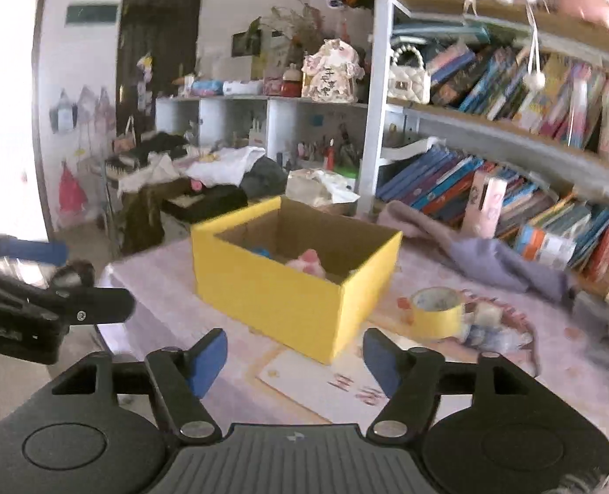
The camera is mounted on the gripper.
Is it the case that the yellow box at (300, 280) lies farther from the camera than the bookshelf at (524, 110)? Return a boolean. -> False
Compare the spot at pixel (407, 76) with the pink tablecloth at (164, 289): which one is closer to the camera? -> The pink tablecloth at (164, 289)
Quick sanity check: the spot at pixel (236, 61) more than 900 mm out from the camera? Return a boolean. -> True
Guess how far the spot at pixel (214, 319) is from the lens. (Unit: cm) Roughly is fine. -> About 44 cm
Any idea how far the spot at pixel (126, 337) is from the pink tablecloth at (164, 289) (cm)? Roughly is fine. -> About 20 cm
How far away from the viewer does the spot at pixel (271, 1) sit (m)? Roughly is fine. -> About 1.08 m
